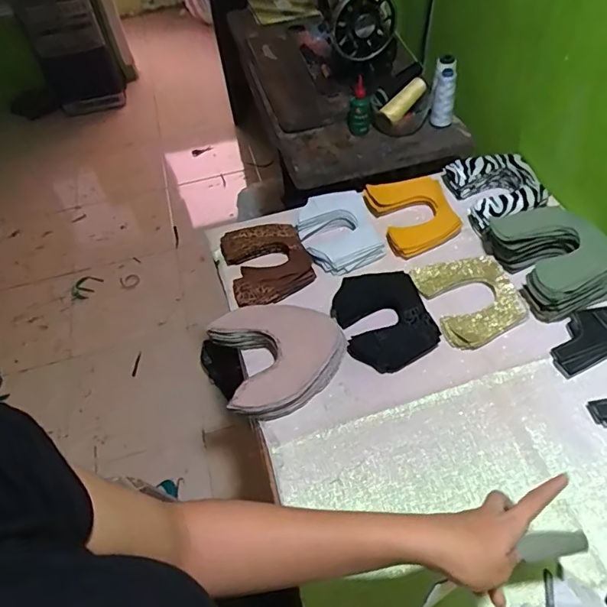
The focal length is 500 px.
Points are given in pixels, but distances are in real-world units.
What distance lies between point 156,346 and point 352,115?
40.54 inches

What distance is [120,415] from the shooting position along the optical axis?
161.6cm

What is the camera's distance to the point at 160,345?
1700 millimetres

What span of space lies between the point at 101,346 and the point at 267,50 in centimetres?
109.1

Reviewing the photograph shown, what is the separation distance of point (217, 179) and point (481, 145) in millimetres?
1488

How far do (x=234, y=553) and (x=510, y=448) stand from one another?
396 mm

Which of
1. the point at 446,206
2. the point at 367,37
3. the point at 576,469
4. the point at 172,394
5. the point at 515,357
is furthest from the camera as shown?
the point at 172,394

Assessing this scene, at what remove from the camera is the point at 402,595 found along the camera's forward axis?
1.754 feet

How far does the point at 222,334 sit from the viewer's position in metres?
0.716

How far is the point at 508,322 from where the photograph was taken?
0.732 m

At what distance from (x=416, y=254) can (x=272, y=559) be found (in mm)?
581

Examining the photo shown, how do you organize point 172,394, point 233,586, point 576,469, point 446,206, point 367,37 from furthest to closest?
point 172,394, point 367,37, point 446,206, point 576,469, point 233,586

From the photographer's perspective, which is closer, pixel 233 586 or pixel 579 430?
pixel 233 586

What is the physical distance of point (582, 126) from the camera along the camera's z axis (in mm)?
779

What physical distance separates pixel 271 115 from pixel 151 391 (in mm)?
967

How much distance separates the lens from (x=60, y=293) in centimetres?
193.7

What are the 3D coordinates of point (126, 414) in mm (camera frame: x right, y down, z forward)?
(-575, 361, 1613)

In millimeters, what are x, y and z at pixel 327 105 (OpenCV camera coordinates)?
(55, -448, 1126)

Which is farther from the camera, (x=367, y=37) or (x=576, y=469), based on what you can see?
(x=367, y=37)

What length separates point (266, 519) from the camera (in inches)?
15.23

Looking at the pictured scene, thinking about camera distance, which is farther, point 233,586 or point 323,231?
point 323,231

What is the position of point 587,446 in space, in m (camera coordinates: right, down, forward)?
(0.349, 0.176, 0.610)

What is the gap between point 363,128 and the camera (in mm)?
1086
